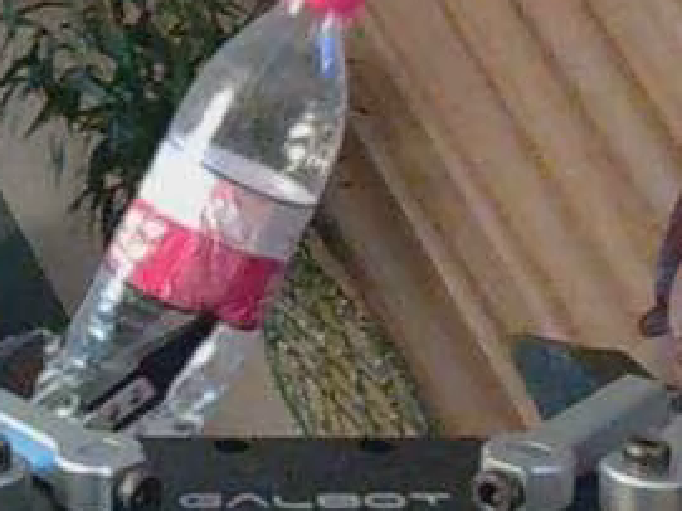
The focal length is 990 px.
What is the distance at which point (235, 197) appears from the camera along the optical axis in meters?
0.372

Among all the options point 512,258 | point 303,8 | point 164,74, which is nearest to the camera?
point 303,8

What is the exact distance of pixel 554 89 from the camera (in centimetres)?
251.9

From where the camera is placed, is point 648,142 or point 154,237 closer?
point 154,237

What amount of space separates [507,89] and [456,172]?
28.6cm

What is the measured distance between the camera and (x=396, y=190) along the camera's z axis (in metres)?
2.872

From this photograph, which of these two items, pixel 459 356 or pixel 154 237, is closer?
pixel 154 237

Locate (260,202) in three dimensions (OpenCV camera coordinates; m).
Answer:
(-0.031, -0.020, 0.375)

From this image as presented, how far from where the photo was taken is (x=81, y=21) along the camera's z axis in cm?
225.3

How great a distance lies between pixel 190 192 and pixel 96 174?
205.0 cm

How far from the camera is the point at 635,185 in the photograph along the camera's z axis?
2510 mm

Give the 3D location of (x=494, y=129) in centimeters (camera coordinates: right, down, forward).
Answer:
(40.5, -33.8, 265.3)

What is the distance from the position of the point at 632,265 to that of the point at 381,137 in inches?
29.64

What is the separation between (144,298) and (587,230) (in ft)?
7.734

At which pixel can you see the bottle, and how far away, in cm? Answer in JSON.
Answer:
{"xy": [212, 202], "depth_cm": 37.2}

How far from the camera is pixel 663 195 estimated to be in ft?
8.114

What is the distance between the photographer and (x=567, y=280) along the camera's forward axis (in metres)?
2.705

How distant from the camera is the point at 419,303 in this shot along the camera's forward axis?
2.968 m
